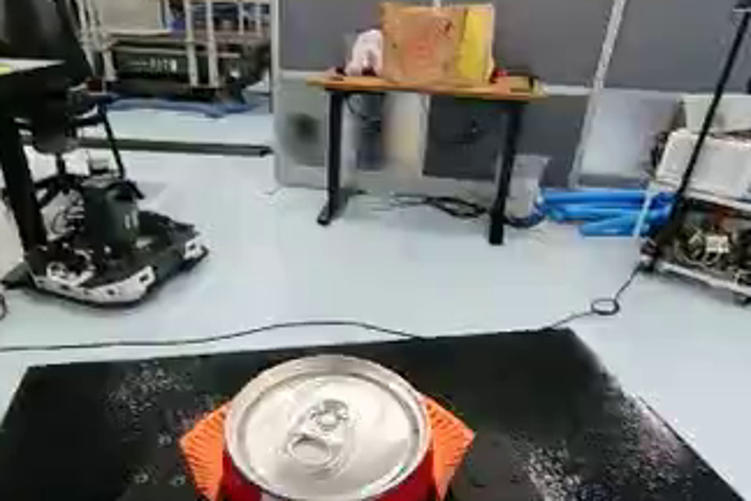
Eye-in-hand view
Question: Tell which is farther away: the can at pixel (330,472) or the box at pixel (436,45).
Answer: the box

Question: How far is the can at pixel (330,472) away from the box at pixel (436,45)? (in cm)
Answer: 229.2cm

